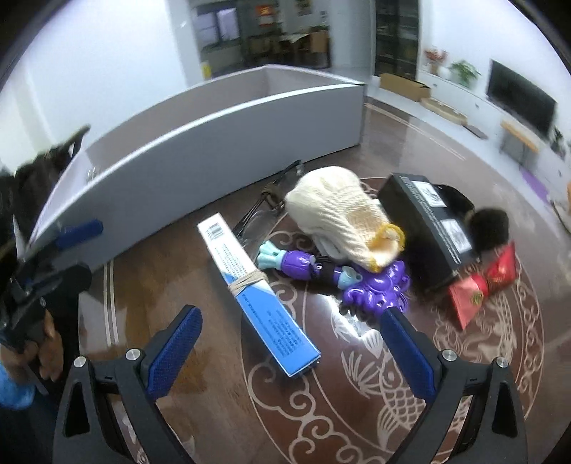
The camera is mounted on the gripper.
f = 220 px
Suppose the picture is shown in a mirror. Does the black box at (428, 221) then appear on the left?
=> yes
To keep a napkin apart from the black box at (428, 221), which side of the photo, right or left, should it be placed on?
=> left
